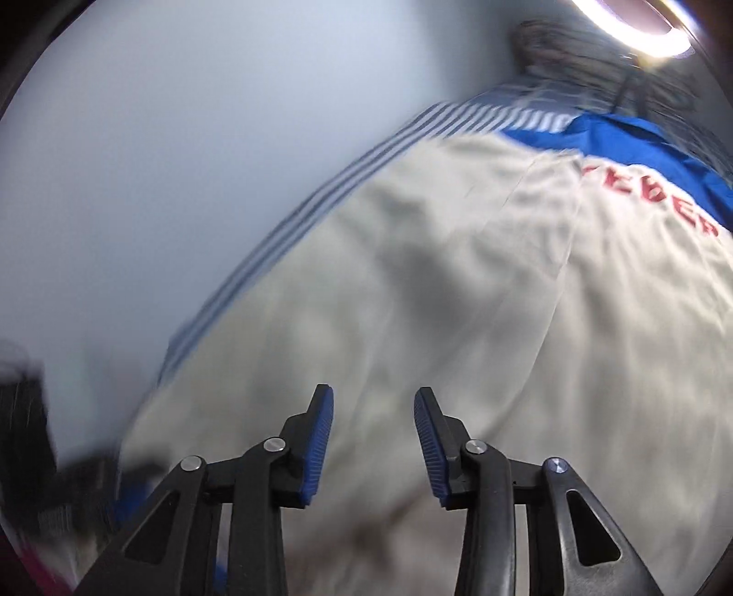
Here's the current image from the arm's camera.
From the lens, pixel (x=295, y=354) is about 0.24 metres away.
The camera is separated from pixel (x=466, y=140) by 0.34 metres.
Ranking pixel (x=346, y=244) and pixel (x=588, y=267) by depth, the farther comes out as pixel (x=346, y=244).
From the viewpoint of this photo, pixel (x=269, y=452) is 0.07 metres away.
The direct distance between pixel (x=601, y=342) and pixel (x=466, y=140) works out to 0.34 metres.
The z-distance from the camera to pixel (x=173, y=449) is 0.22 metres.
